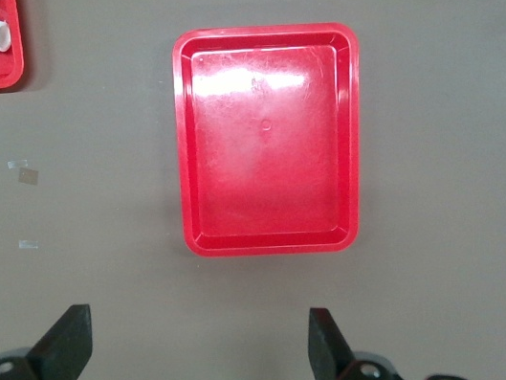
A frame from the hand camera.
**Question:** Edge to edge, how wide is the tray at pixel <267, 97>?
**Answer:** It measures about 263 millimetres.

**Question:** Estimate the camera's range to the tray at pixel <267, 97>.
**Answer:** Estimated at 554 millimetres.

